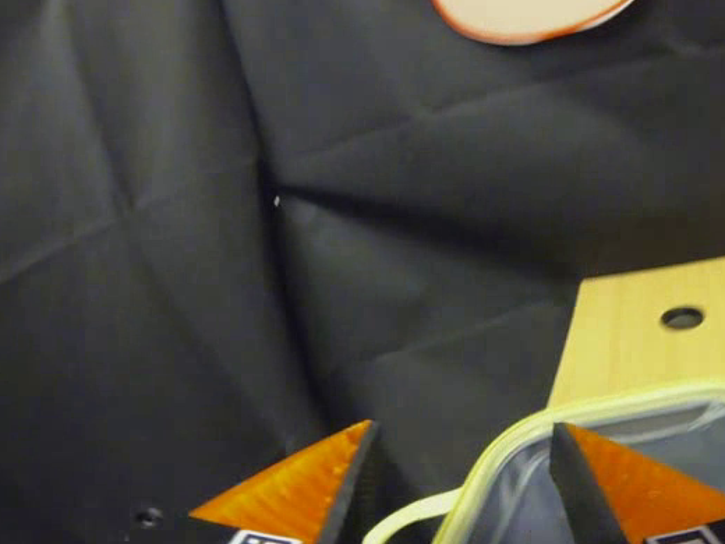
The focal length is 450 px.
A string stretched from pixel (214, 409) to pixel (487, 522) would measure 43.5 centimetres.
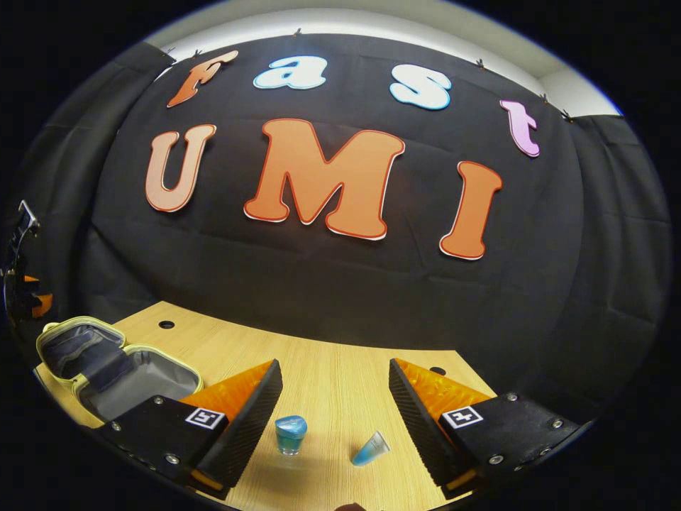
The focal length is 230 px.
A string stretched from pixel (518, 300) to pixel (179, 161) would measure 121.7 centimetres.
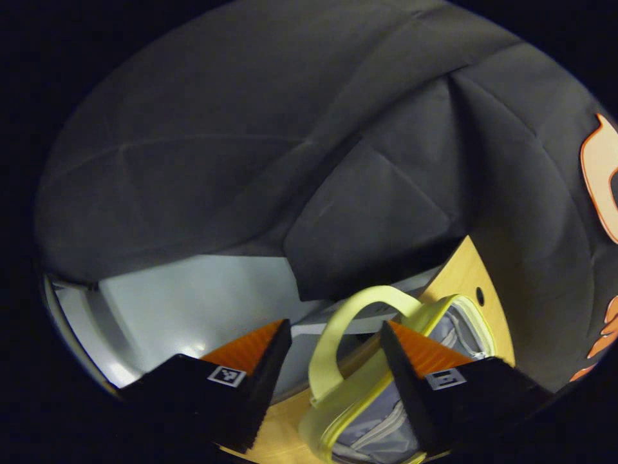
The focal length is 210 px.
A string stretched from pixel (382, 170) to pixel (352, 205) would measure 16.9 centimetres.
